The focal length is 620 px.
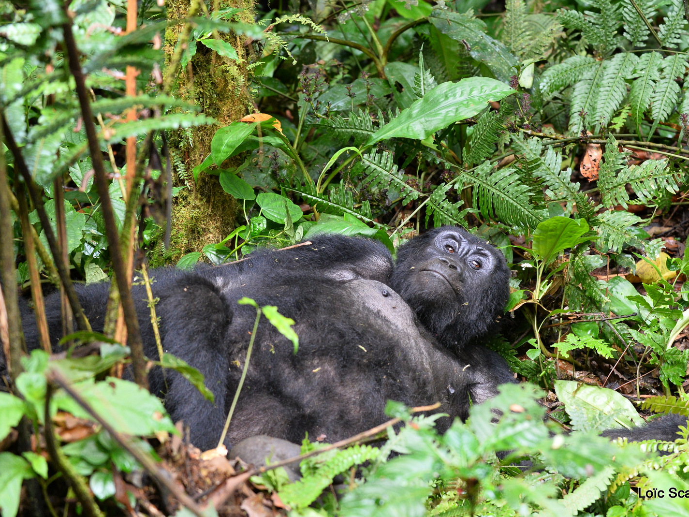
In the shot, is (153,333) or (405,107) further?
(405,107)

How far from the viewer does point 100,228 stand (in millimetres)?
4009

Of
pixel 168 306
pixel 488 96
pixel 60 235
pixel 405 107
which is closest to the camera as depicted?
pixel 60 235

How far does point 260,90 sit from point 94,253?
6.70ft

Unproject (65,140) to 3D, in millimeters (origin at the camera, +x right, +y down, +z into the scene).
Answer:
(-1884, -792, 4209)

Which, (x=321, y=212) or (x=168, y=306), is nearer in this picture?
(x=168, y=306)

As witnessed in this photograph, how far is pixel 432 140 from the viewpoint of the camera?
15.4 feet

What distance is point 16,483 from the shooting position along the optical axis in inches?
61.0

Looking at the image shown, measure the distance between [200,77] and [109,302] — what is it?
2.75 metres

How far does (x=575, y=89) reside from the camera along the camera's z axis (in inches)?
190

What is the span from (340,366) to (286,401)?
0.31 m

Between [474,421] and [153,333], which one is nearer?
[474,421]

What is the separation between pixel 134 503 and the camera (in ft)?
5.60

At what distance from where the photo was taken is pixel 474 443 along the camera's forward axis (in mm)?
1653

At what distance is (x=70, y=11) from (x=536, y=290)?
10.1ft

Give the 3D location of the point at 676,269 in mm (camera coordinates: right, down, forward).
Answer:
(2302, 74, 4249)

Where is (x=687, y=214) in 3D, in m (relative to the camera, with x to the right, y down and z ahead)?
(2.92, -0.38, 5.21)

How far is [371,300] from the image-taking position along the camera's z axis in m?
3.46

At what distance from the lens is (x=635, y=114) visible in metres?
4.54

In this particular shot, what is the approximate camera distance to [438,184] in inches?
204

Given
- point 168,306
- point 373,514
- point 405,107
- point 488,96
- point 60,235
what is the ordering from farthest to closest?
point 405,107
point 488,96
point 168,306
point 60,235
point 373,514

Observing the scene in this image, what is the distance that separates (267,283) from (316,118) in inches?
75.2

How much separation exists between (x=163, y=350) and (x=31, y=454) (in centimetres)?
111
